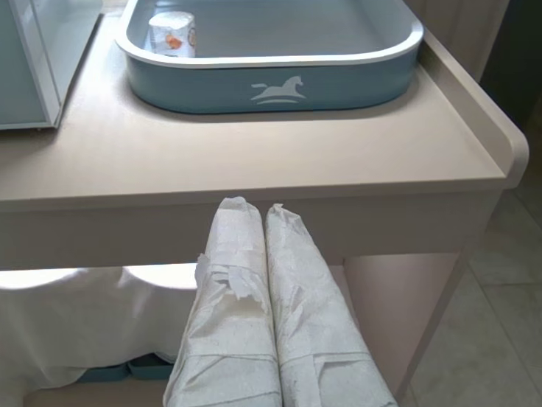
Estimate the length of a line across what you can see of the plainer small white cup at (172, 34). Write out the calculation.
Real size: about 5.1 cm
Edges: (149, 34), (195, 34)
Size in pixels = 195 - 149 = 46 px
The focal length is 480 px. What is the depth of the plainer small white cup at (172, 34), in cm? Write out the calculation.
Depth = focal length * real size / size in pixels = 480 * 5.1 / 46 = 53.2 cm
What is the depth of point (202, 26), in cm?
68.1
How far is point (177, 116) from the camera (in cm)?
50.8
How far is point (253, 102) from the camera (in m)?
0.500
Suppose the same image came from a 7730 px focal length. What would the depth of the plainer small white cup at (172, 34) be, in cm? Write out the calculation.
Depth = focal length * real size / size in pixels = 7730 * 5.1 / 46 = 857.0 cm
